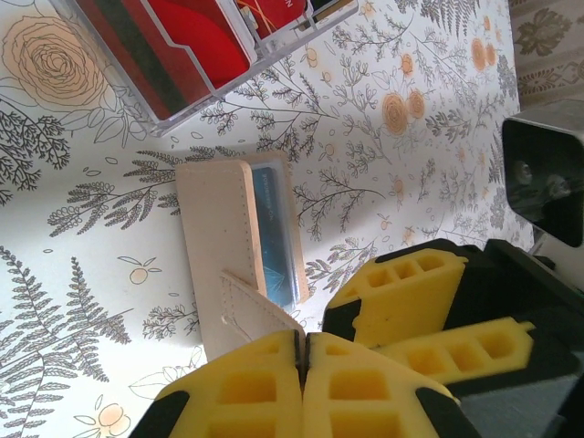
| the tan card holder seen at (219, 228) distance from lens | 15.3 cm |
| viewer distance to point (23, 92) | 14.8 cm |
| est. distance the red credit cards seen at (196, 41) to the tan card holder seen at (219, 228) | 8.2 cm |
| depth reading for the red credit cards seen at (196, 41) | 15.4 cm |
